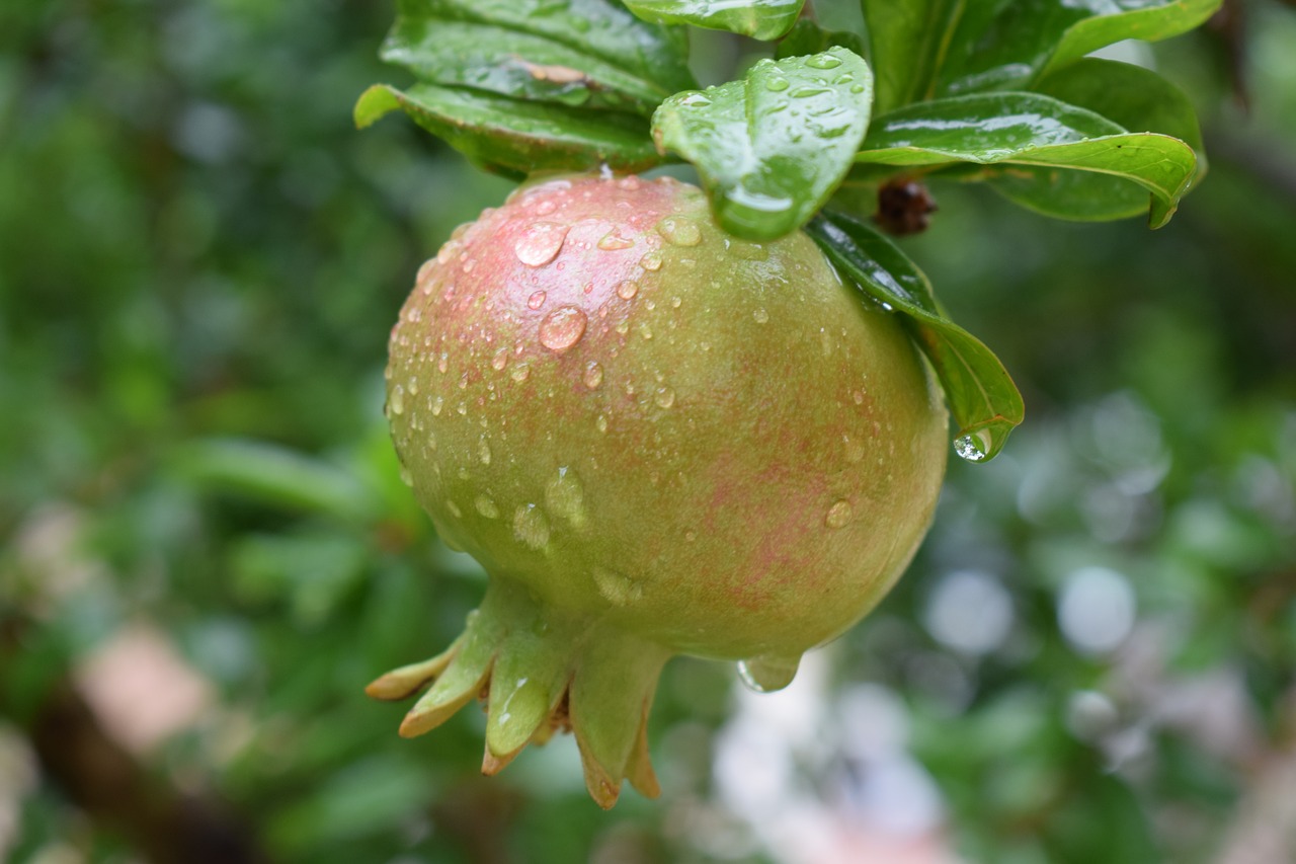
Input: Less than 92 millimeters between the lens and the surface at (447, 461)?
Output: no
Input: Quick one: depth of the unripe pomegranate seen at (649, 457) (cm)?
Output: 20.1 centimeters
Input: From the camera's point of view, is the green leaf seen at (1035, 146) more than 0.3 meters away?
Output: no
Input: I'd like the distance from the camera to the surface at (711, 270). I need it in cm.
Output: 20.6 centimeters
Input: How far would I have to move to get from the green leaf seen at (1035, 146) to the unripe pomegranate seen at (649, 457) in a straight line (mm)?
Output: 56 millimeters
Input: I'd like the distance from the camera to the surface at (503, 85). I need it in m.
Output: 0.231 meters
